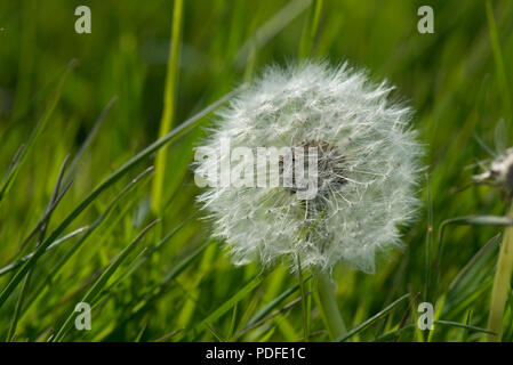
1. The green stem at [329, 305] and the curved grass blade at [103, 280]: distance?
about 4.7 centimeters
2. The dandelion seed at [344, 170] and pixel [360, 97]: distance?
about 1.8 centimeters
3. Pixel [451, 246] and pixel [283, 273]: distance?
about 5.2 centimeters
